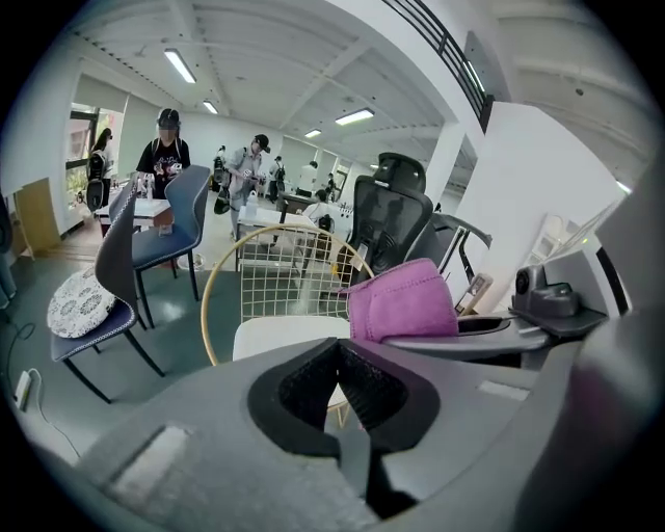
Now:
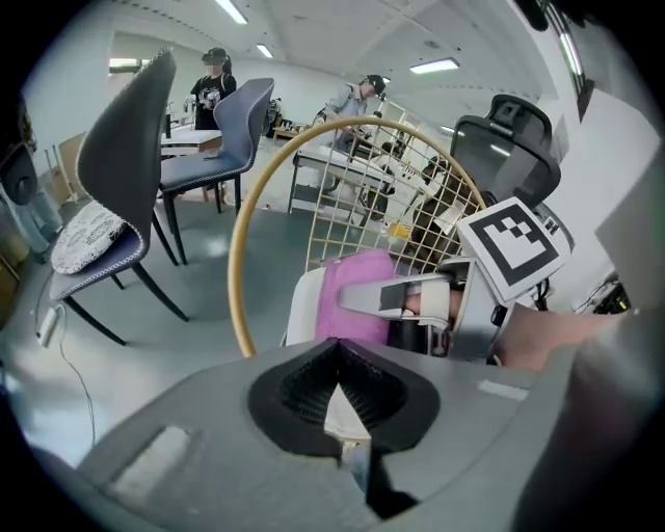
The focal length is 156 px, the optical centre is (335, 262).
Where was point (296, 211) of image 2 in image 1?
[244, 268]
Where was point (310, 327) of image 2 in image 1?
[244, 351]
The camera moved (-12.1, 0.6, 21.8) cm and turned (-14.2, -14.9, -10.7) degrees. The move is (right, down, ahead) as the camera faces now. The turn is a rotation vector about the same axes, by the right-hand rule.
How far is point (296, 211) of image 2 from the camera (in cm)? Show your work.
Same point in image 1: (244, 268)
Lens distortion: too large to triangulate
Estimated depth ≈ 124.7 cm
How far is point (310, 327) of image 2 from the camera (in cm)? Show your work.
Same point in image 1: (244, 351)
Lens distortion: too large to triangulate
Estimated depth ≈ 19.4 cm
